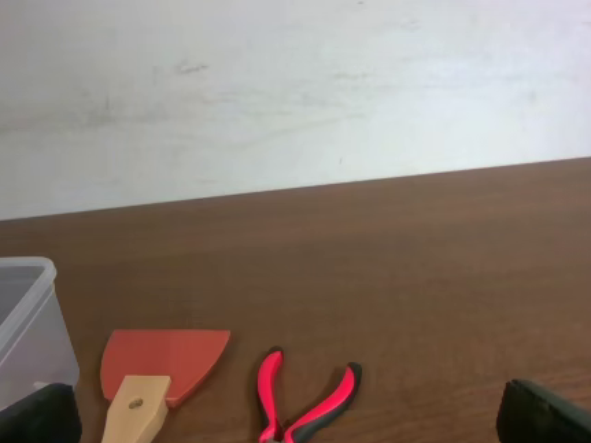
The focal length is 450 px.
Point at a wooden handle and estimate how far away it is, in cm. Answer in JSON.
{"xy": [136, 412], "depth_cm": 29.4}
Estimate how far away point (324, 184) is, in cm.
64.2
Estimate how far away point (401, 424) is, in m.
0.290
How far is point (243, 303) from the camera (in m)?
0.411
